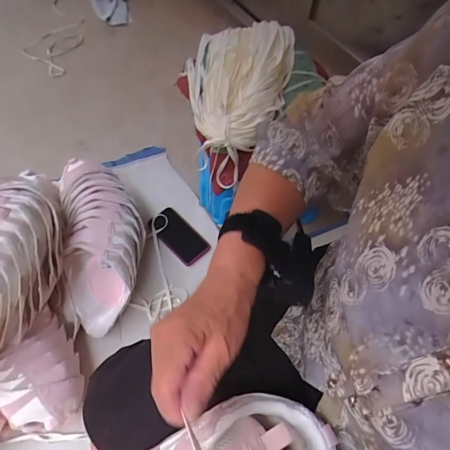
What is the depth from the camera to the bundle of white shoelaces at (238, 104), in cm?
70.8
